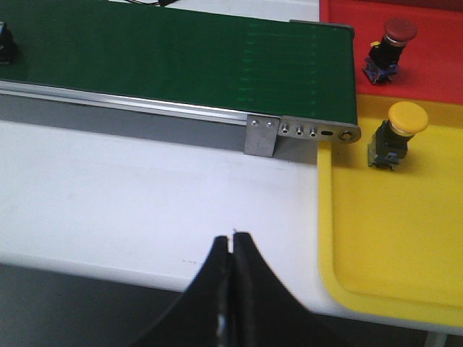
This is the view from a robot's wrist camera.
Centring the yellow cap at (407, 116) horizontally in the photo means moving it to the left.
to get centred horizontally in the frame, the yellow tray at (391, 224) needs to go left.
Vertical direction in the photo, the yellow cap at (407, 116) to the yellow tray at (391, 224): down.
